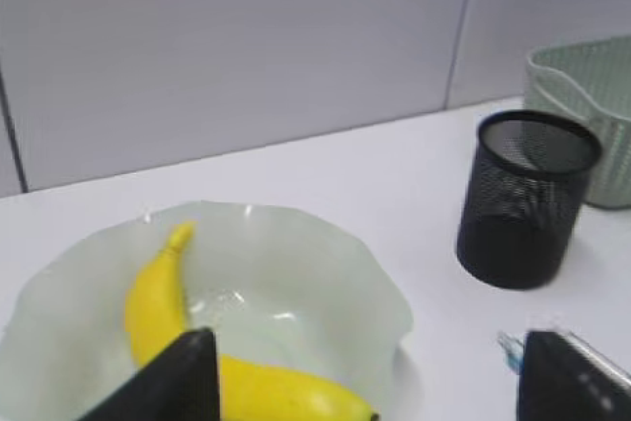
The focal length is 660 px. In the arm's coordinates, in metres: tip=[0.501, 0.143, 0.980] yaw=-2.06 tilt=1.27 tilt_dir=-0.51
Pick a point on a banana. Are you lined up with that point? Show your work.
Banana: at (237, 379)
Spot straight below the gripper: below the picture
Error right in the picture: about -0.047 m
Error up in the picture: about 0.133 m
Picture right, in the arm's axes = (cos(yaw), sin(yaw)) = (cos(-2.06), sin(-2.06)) = (-0.470, -0.883)
Picture up, in the arm's axes = (-sin(yaw), cos(yaw)) = (0.883, -0.470)
Move = error right * picture right + error up * picture up = -0.047 * (-0.470, -0.883) + 0.133 * (0.883, -0.470) = (0.140, -0.021) m
Goal = tip + move = (0.501, 0.143) + (0.140, -0.021) = (0.641, 0.122) m
Distance to move = sqrt(0.140^2 + (-0.021)^2) = 0.142 m
Lined up (within 0.02 m)? 0.142 >= 0.02, so no
